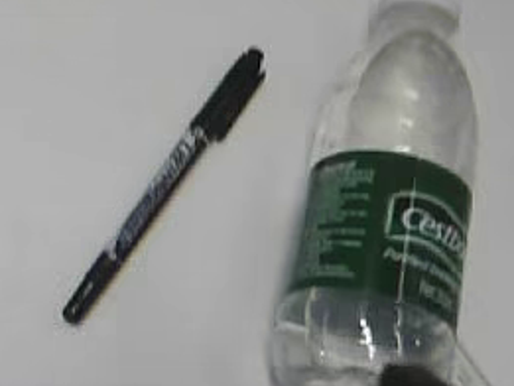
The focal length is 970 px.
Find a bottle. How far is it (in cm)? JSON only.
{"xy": [373, 298], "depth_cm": 31.9}
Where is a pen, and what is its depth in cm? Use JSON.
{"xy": [237, 89], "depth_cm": 40.2}
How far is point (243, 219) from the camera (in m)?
0.387
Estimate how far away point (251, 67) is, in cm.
40.6
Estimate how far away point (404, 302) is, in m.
0.318
